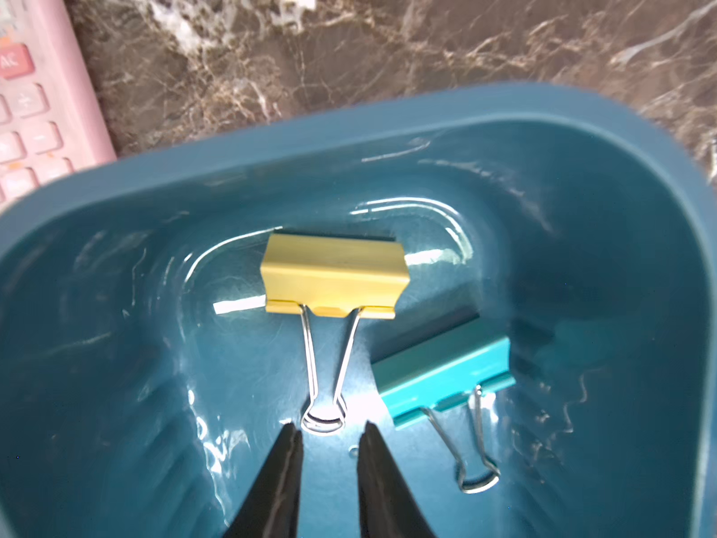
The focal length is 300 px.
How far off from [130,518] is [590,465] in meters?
0.153

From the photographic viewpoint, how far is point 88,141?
8.9 centimetres

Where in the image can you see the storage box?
(96, 279)

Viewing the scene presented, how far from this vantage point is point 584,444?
0.333ft

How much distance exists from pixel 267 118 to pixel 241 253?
0.157ft

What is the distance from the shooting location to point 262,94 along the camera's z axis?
0.105 meters

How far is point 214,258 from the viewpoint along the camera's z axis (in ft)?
0.369

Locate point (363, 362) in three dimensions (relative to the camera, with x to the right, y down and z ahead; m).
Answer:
(0.001, 0.036, 0.127)

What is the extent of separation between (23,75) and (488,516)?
9.65 inches

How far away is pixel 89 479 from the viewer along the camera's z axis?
8.3 centimetres

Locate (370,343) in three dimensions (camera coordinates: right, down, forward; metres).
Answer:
(0.004, 0.029, 0.126)

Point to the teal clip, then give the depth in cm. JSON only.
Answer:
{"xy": [445, 377], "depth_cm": 11.9}

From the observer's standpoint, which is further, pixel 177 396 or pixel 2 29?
pixel 177 396

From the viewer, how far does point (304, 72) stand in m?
0.105

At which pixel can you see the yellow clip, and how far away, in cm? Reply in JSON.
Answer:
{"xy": [331, 272], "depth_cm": 10.3}

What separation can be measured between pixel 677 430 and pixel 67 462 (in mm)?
152

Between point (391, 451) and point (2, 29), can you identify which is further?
point (391, 451)

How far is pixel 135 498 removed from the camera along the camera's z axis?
100 millimetres

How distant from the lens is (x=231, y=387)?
0.124 meters

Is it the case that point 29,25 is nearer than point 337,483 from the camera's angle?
Yes
